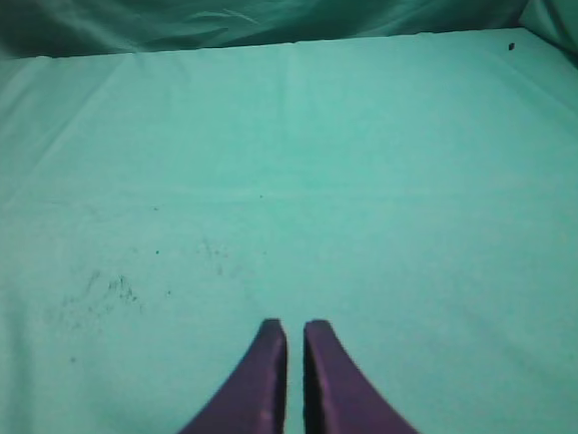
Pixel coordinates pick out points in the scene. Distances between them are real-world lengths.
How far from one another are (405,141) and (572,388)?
24.5 centimetres

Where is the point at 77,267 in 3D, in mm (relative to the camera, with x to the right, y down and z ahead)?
(-147, 35, 347)

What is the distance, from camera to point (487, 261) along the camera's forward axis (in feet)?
1.02

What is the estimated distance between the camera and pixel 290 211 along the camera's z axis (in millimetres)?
371

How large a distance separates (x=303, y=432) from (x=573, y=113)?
372 millimetres

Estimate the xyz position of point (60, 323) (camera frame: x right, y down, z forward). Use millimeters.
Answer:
(-140, 65, 307)

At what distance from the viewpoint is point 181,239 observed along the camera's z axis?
35.9 centimetres

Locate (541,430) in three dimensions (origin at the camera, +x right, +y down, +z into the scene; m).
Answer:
(0.115, 0.097, 0.227)

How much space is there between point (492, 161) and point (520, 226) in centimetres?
7.9

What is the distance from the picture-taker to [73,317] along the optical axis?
1.016ft

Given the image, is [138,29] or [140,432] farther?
[138,29]

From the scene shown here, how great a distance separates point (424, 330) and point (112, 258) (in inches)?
8.49

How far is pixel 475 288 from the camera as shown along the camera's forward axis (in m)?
0.29

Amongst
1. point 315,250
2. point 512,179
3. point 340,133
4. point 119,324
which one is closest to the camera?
point 119,324

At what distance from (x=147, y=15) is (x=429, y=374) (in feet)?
2.06

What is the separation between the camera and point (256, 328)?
288mm

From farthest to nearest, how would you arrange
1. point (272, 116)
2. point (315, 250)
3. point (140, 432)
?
point (272, 116) → point (315, 250) → point (140, 432)

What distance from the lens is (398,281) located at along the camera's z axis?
1.002 ft

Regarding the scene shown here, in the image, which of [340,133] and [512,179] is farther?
[340,133]

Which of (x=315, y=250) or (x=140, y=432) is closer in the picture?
(x=140, y=432)

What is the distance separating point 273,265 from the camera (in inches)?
12.90

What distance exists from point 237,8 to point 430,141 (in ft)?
1.22

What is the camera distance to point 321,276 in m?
0.32
